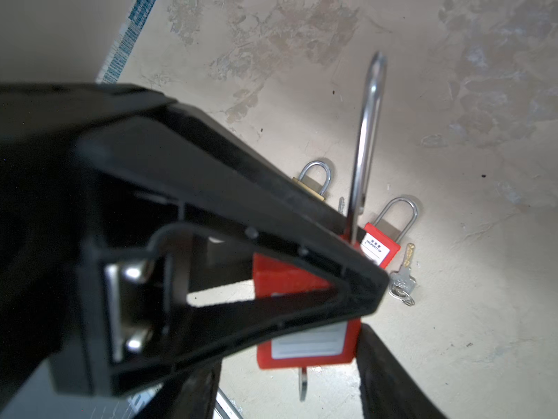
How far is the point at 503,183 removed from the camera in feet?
0.693

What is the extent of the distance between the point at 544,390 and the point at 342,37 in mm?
388

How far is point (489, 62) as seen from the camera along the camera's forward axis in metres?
0.227

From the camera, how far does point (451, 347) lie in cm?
21.4

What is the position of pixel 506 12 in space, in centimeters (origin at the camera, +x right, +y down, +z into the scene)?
(23.1, -18.6, 22.5)

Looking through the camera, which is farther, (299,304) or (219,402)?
(219,402)

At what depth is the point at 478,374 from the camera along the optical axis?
20.4 centimetres

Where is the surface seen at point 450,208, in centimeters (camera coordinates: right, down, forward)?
(17.1, -0.1, 22.7)

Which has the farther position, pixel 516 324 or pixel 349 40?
pixel 349 40

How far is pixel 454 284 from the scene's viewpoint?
21.9cm

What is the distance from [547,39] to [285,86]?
10.62 inches

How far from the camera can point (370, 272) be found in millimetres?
71

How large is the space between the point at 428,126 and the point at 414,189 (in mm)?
65

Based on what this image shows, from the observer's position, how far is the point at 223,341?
7.1 cm

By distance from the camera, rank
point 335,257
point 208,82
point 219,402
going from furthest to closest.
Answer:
point 208,82 → point 219,402 → point 335,257

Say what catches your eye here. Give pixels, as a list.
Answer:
- key (302, 384)

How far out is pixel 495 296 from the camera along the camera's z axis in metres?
0.205

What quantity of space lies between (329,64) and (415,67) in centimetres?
10.3
